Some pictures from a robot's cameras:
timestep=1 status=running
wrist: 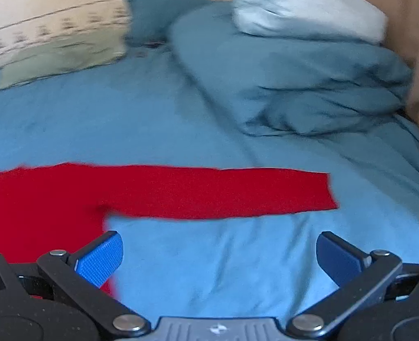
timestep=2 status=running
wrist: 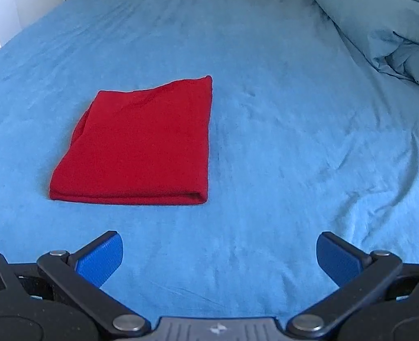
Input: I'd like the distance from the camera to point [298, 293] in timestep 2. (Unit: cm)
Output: Somewhere near 33.5 cm.
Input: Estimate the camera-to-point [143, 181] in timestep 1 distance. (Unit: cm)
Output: Close to 60.2 cm.
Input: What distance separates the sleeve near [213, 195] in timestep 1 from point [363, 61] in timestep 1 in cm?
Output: Close to 43.4 cm.
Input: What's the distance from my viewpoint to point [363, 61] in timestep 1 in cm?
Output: Its depth is about 57.6 cm.
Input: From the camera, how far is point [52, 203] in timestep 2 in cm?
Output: The depth is 42.8 cm.
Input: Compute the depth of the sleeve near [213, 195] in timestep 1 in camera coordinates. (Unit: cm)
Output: 55.4 cm, roughly.
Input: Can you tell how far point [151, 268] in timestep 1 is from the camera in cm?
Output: Looks like 44.0 cm.
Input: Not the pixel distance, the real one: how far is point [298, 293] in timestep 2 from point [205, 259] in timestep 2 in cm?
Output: The distance is about 12.2 cm.
